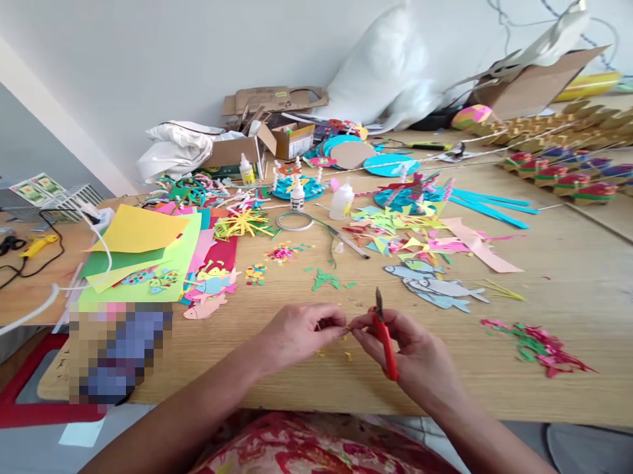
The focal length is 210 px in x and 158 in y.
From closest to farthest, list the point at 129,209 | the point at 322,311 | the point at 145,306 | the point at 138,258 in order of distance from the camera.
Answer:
1. the point at 322,311
2. the point at 145,306
3. the point at 138,258
4. the point at 129,209

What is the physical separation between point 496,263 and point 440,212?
0.159 meters

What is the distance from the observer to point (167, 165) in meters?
0.507

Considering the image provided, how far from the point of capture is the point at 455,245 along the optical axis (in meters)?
0.485

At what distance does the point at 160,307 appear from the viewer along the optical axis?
297 mm

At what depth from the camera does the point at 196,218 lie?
47.4cm

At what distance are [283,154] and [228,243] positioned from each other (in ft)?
1.891

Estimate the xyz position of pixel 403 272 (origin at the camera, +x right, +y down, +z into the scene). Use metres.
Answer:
(0.139, 0.081, 0.424)

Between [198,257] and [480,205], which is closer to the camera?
[198,257]

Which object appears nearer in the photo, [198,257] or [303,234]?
[198,257]

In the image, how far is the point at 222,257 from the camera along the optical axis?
0.405m

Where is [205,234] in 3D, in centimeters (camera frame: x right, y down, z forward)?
(-26.3, -0.6, 44.9)

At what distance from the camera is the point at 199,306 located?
0.319 meters

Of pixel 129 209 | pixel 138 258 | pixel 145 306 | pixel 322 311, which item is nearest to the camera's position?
pixel 322 311

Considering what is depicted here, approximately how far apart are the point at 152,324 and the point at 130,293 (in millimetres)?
89

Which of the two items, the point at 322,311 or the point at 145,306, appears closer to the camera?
the point at 322,311

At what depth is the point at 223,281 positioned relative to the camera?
0.362m

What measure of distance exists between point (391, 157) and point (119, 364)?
3.169ft

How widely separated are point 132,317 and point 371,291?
0.409 metres

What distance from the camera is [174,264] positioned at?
1.218 ft

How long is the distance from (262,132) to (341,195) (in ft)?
1.375

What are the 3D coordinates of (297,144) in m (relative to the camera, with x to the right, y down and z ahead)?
(-0.075, -0.458, 0.789)

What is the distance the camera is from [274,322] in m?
0.230
